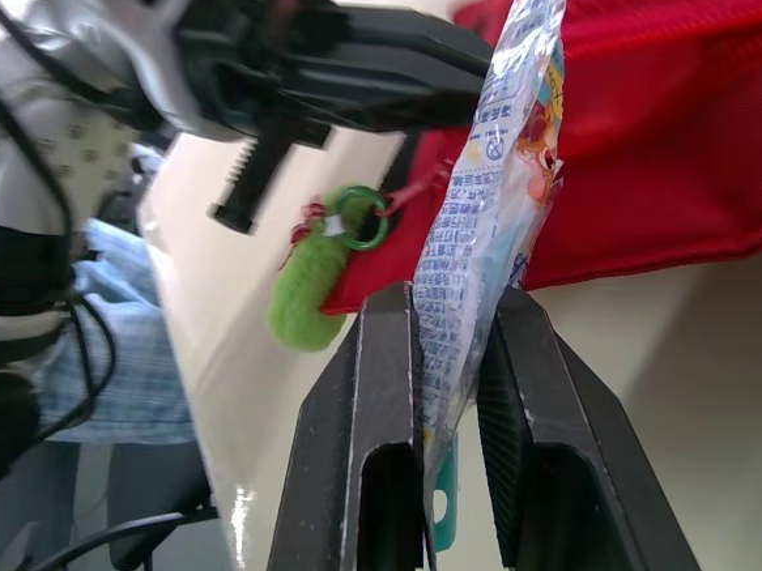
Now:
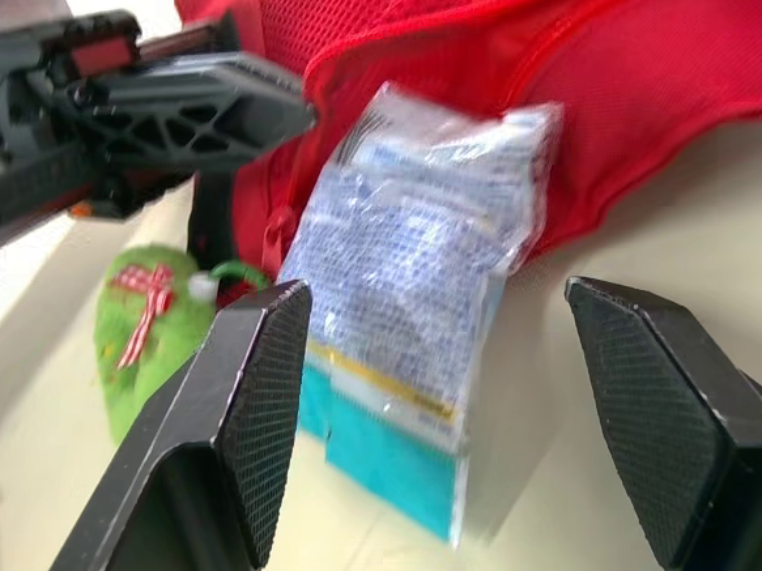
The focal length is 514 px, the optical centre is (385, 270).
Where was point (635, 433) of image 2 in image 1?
on the gripper
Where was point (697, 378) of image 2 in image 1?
on the gripper
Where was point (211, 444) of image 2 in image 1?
on the gripper
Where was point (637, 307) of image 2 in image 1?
on the gripper
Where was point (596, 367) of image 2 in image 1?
on the gripper
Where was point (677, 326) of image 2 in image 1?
on the gripper
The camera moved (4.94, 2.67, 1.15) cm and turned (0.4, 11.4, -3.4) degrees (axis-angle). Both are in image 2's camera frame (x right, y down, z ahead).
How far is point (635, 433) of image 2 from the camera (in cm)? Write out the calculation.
Match in image 1: it moves with the camera, so can't triangulate
Estimated depth ≈ 7.6 cm
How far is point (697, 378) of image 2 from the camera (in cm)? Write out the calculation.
Match in image 1: it moves with the camera, so can't triangulate
Estimated depth ≈ 6.4 cm
